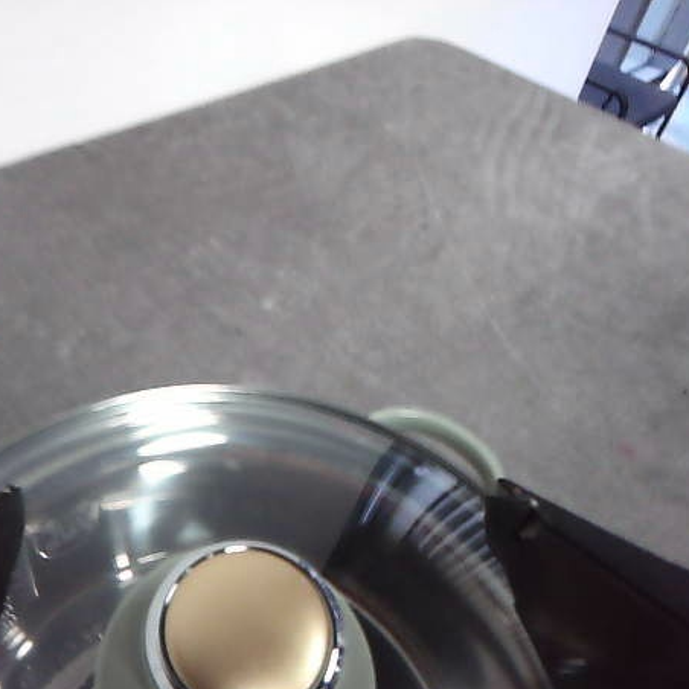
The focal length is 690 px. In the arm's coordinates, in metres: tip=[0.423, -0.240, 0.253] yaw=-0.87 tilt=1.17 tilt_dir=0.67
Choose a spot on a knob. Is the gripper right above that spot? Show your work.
Knob: at (250, 636)
Where the gripper would land: (244, 618)
Offset right in the image ≈ 0.002 m
Offset up in the image ≈ -0.004 m
Image right, in the arm's axes = (cos(yaw), sin(yaw)) = (cos(-0.87), sin(-0.87)) = (0.645, -0.764)
Image up, in the arm's axes = (-sin(yaw), cos(yaw)) = (0.764, 0.645)
Move = offset right × image right + offset up × image up = 0.002 × (0.645, -0.764) + (-0.004) × (0.764, 0.645) = (-0.002, -0.004) m
New position = tip + move = (0.423, -0.240) + (-0.002, -0.004) = (0.421, -0.244) m
Distance to move = √((-0.002)² + (-0.004)²) = 0.004 m
Lined up (within 0.02 m)? 0.004 < 0.02, so yes
